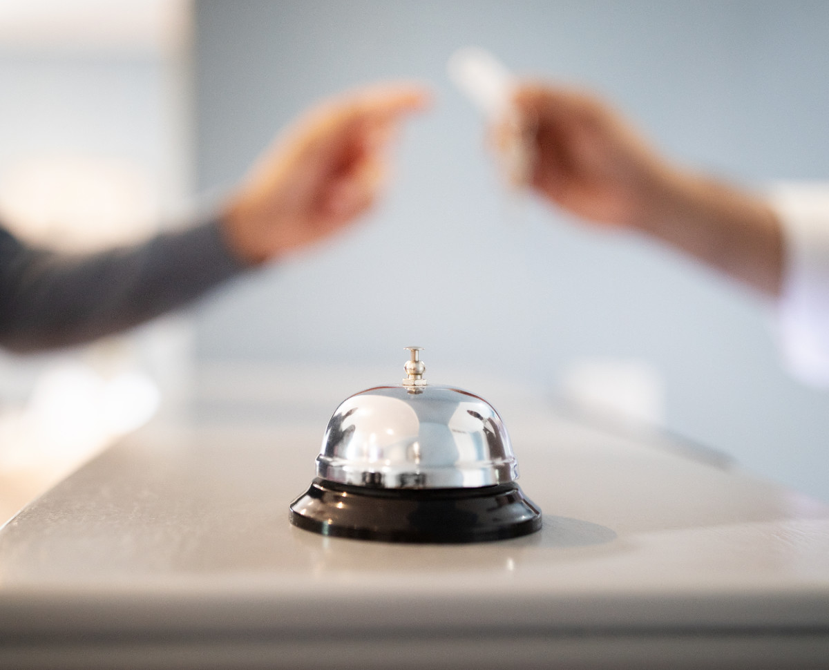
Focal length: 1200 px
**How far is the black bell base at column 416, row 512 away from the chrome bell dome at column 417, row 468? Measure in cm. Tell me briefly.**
1.5 cm or so.

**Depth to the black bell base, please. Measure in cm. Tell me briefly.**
39.8 cm from the camera.

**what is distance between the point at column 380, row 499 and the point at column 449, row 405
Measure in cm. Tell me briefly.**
Close to 4.1 cm.

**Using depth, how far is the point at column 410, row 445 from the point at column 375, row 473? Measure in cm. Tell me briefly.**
Straight line: 1.5 cm.

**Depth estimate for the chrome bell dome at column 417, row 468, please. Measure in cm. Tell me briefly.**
About 40.1 cm from the camera.

